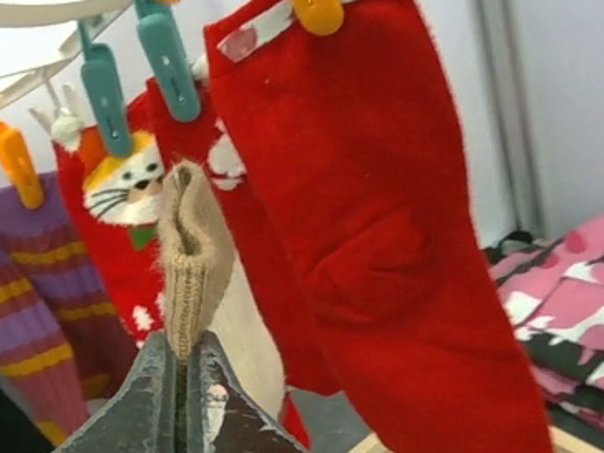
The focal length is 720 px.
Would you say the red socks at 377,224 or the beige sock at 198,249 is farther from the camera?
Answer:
red socks
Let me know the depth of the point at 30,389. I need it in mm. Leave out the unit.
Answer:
452
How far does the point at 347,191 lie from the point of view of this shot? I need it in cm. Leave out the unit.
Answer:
26.3
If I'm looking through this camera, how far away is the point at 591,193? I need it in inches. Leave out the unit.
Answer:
29.7
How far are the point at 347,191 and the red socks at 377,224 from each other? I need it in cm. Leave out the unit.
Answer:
1.6
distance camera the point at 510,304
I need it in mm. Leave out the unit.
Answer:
618
